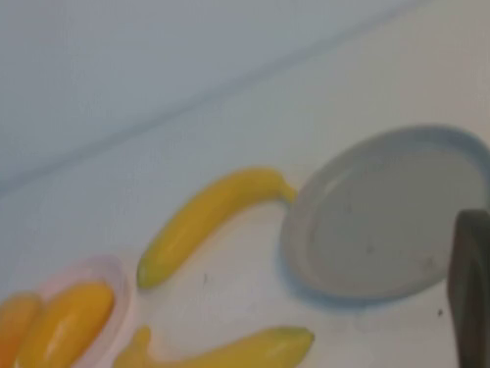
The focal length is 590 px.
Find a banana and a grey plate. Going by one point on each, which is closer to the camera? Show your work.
Banana: pixel (247, 186), depth: about 60.6 cm
Grey plate: pixel (367, 235), depth: about 50.2 cm
Comparison: 50.2 < 60.6
Closer: grey plate
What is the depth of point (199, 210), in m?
0.604
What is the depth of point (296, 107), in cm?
76.1
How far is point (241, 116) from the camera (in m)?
0.828
